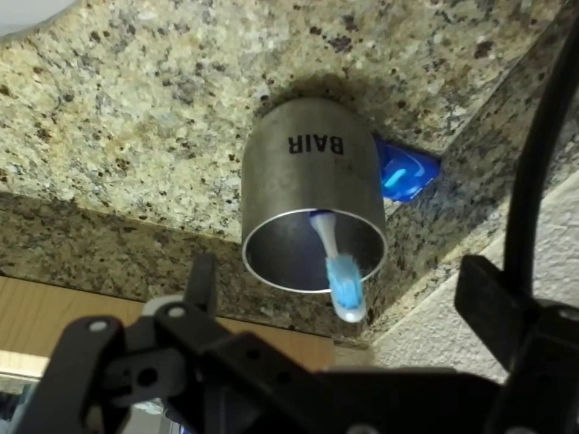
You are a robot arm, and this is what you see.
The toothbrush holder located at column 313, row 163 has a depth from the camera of 232 millimetres.
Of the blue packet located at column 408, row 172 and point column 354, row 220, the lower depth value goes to point column 354, row 220.
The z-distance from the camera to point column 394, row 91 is 288 millimetres.
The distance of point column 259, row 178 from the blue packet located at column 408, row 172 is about 121 millimetres.
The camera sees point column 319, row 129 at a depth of 247 millimetres.
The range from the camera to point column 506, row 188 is 258 millimetres.
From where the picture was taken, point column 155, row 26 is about 258 millimetres away.
